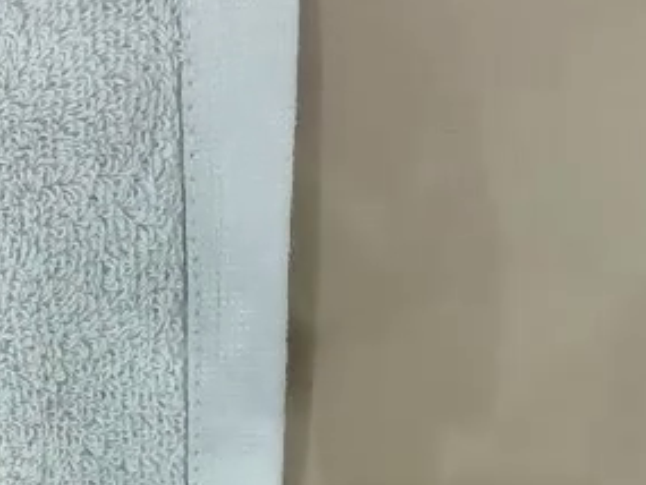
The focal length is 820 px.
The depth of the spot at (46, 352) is 130mm.
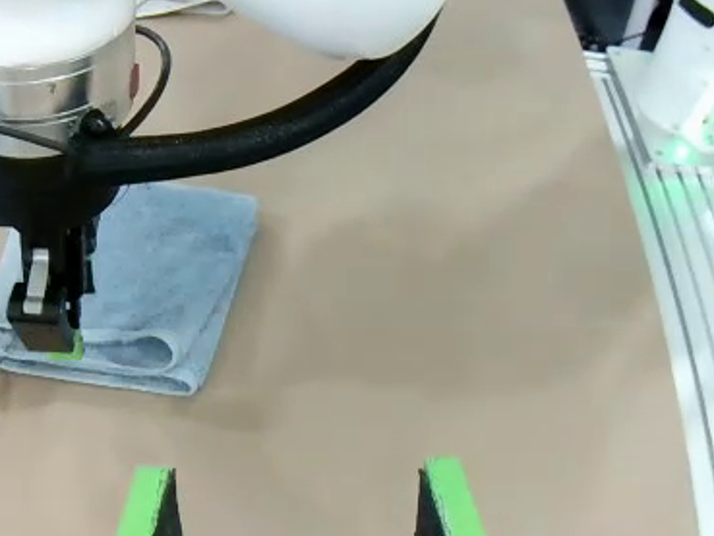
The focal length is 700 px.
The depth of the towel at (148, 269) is 512mm.
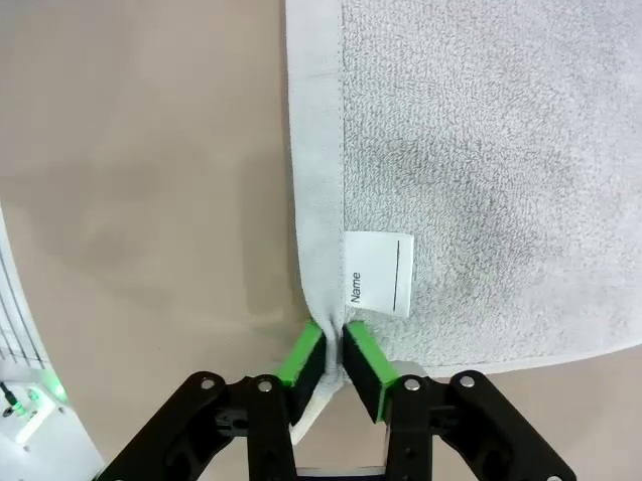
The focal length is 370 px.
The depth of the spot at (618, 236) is 134mm.
